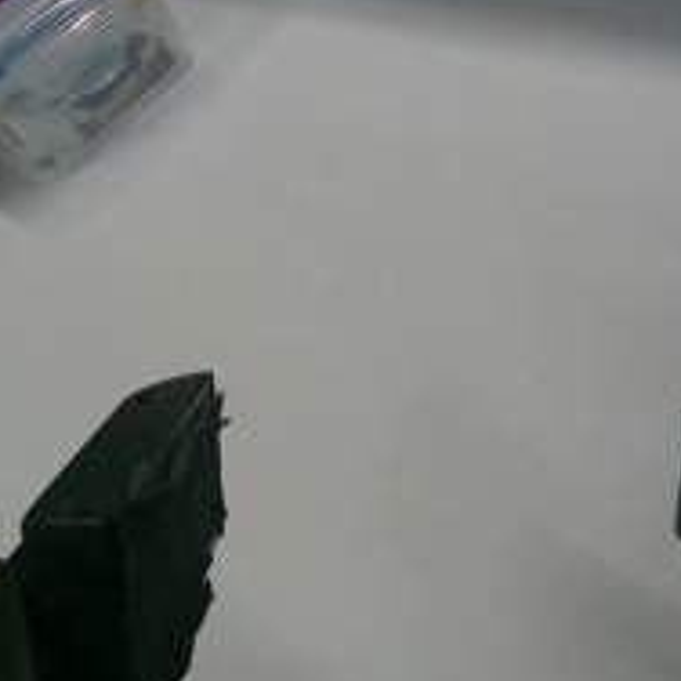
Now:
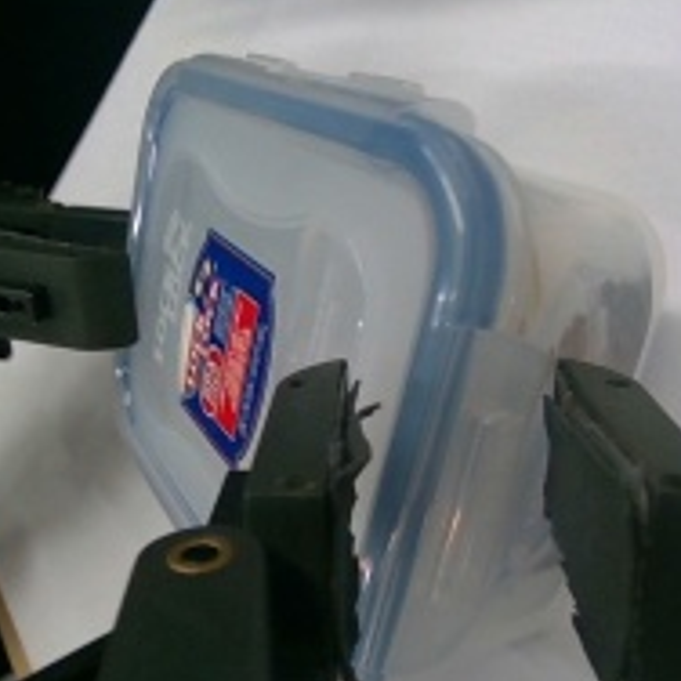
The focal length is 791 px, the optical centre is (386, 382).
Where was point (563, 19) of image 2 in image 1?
[421, 53]
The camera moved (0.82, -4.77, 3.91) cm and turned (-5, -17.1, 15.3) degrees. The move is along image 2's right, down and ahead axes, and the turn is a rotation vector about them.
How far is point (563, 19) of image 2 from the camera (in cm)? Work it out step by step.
Match in image 1: (421, 53)
Lens distortion: small
With the camera's turn undone = (421, 53) rotated by (5, 17.1, -15.3) degrees = (563, -78)
Disparity in y = -78 - 19 = -97 px
Pixels from centre = -78 - 382 = -460 px
Depth = (focal length * move down - pixels from centre * move ahead) / disparity = (791 * (-4.77) - (-460) * 3.91) / (-97) = (-3773.07 - (-1798.6)) / (-97) = -1974.47 / (-97) = 20.4 cm
